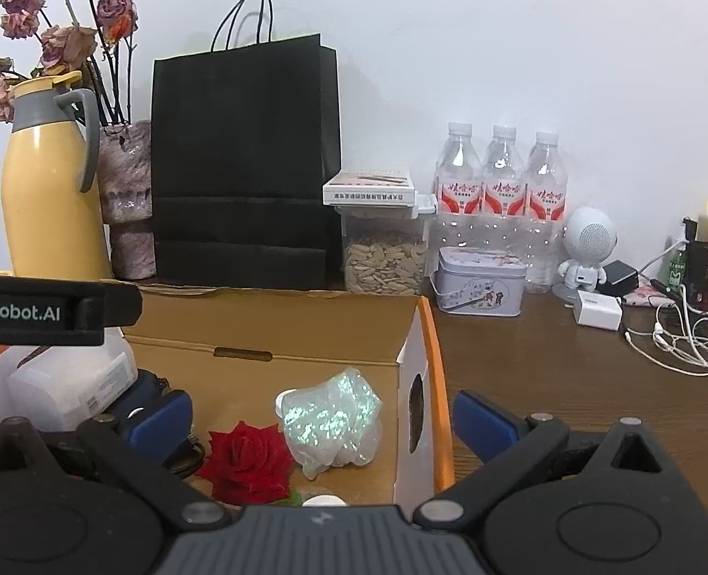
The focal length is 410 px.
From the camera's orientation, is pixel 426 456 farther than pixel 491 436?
Yes

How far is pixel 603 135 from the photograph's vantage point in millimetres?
500

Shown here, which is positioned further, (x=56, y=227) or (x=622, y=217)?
(x=622, y=217)

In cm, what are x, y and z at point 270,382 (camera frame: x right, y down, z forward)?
(-7.1, 8.2, 34.1)

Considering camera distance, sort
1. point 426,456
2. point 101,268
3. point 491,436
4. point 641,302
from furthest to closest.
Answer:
1. point 641,302
2. point 101,268
3. point 426,456
4. point 491,436

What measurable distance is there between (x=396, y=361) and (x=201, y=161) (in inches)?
14.02

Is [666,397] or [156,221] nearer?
[666,397]

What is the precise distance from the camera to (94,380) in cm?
22.8

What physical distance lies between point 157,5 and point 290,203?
17.85 inches

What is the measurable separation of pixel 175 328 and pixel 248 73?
1.045 ft

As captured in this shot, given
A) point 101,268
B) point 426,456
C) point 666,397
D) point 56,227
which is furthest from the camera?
point 101,268

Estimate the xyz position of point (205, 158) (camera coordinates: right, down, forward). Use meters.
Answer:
(-0.192, -0.171, 0.493)

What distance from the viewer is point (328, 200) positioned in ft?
1.413

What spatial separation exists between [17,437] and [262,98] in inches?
18.64

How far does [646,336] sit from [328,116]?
0.484 metres

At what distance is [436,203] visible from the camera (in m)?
0.478

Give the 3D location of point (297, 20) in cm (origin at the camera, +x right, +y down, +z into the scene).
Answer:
(-7.6, -39.5, 50.8)

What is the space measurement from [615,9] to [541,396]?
582 millimetres

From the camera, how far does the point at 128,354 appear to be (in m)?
0.263

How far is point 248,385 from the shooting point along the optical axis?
0.336 m

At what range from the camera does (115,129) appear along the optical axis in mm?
477

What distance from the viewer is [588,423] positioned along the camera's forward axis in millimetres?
287

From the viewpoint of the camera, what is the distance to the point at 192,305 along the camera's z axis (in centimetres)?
36.9
